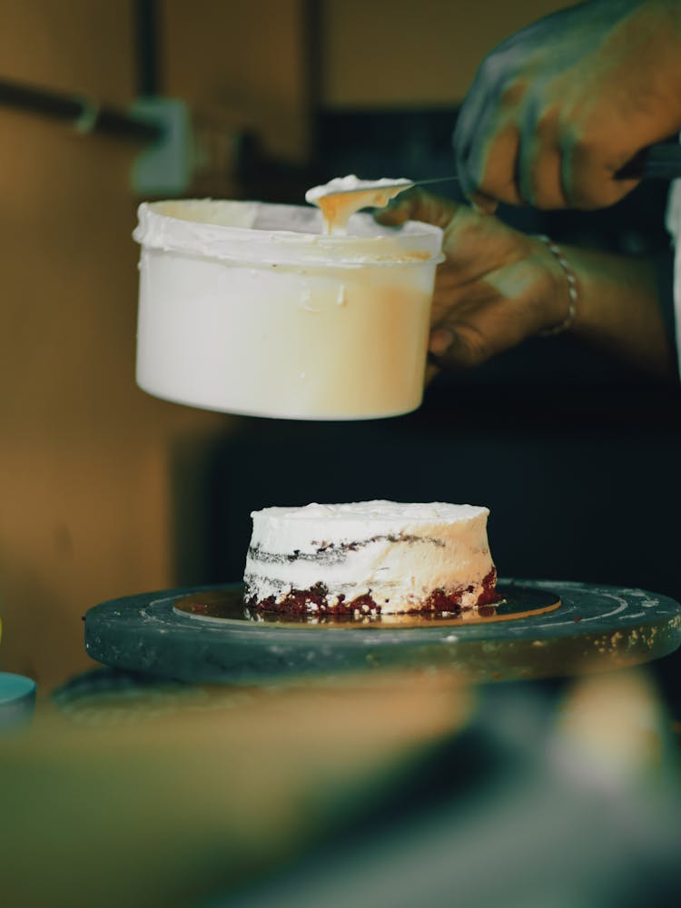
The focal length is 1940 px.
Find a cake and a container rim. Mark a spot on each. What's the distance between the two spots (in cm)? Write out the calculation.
Cake: pixel (370, 559), depth ≈ 104.5 cm
Container rim: pixel (280, 242), depth ≈ 100.9 cm
Gap across the image ≈ 17.4 cm
Depth gap = 104.5 - 100.9 = 3.6 cm
Straight-line distance = √(gap across the image² + depth gap²) = √(17.4² + 3.6²) = 17.8 cm
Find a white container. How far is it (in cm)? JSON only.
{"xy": [283, 311], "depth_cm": 102.2}
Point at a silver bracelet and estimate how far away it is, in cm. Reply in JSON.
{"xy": [570, 287], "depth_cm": 134.5}
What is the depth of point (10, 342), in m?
1.447
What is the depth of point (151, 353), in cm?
106.3
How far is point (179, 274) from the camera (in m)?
1.034
